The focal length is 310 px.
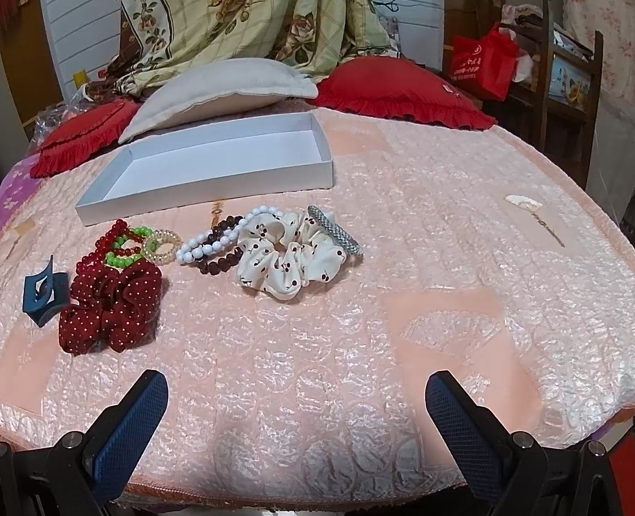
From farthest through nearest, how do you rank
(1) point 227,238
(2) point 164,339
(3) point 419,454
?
(1) point 227,238 > (2) point 164,339 > (3) point 419,454

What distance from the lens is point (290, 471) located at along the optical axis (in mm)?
139

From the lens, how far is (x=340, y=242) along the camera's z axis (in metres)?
0.230

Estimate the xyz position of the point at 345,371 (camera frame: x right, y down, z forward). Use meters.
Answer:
(0.018, 0.071, 0.185)

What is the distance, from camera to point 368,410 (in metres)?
0.165

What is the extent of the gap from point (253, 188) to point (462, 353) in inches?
10.40

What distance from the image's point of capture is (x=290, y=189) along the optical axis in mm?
341

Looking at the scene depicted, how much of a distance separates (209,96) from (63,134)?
388 millimetres

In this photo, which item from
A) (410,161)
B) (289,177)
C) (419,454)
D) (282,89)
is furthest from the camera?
(282,89)

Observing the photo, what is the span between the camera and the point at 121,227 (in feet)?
0.949

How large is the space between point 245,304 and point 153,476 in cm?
14.1

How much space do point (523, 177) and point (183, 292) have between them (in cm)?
48.4

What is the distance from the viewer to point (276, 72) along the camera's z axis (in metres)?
0.534

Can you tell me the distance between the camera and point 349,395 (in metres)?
0.172

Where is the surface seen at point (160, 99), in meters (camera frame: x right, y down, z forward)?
(-0.323, -0.349, 0.532)

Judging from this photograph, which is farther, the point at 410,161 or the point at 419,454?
the point at 410,161

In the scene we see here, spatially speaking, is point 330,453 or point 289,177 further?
point 289,177

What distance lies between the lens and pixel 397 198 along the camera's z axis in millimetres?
329

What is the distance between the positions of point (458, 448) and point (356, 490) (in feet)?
0.296

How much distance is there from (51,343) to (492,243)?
432 millimetres

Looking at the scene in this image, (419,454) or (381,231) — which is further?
(381,231)

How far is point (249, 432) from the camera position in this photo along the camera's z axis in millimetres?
154

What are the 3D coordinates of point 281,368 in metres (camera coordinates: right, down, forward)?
(-0.022, 0.071, 0.188)
